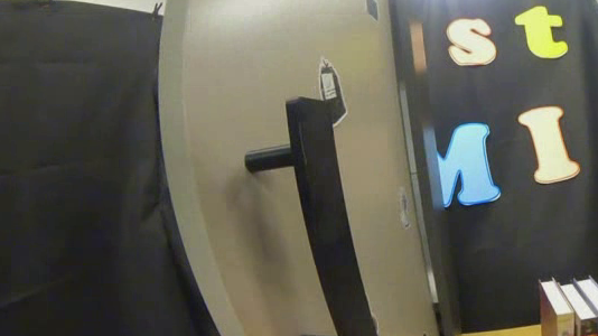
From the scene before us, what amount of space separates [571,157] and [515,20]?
1.884 ft

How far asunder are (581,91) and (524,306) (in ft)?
2.794

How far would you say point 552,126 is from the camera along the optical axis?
3.038ft

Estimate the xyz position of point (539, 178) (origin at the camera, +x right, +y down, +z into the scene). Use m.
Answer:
(0.714, 0.028, 0.932)

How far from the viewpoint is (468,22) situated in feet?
3.391

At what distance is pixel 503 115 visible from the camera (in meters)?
0.983

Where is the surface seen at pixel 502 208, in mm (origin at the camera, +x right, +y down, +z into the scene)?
(602, 140, 969)

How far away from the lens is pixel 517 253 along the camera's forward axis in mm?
938

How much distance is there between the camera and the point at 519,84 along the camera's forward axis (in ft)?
3.188

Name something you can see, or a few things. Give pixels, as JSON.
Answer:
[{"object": "grey cabinet door", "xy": [280, 151]}, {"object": "long black handle", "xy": [325, 230]}]

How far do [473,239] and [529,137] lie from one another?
0.410 m

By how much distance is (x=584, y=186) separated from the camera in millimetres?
877

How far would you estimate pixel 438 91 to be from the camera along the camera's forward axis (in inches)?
41.51

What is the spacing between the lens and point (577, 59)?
914 millimetres

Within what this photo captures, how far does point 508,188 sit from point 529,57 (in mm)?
508
